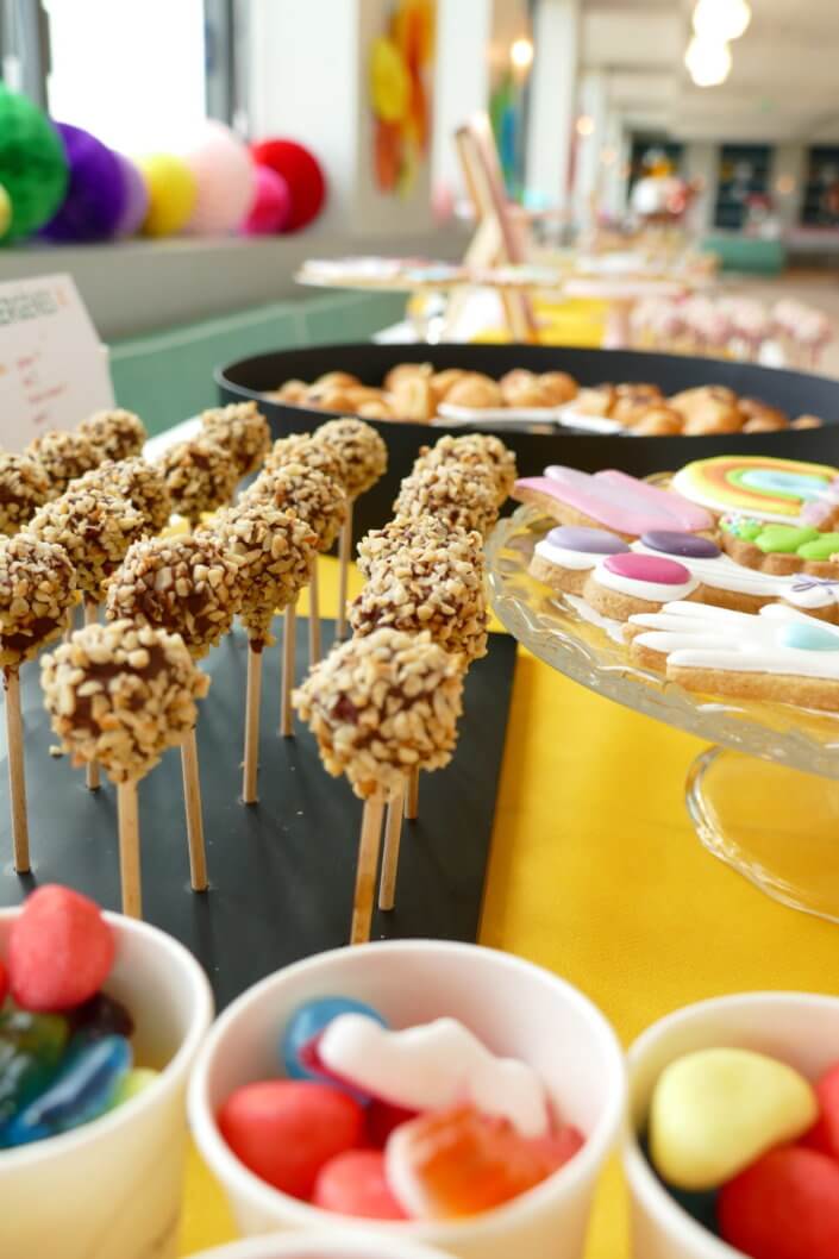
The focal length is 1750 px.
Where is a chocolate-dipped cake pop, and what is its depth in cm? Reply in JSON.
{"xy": [381, 731], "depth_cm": 39.7}
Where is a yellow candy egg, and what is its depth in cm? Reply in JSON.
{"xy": [725, 1114], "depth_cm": 32.2}
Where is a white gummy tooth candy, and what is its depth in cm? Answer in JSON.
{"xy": [433, 1069], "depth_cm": 32.8}
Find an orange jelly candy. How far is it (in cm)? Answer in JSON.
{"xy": [469, 1163], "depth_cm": 31.1}
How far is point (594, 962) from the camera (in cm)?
49.0
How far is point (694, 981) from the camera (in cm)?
48.4
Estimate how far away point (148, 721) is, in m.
0.40
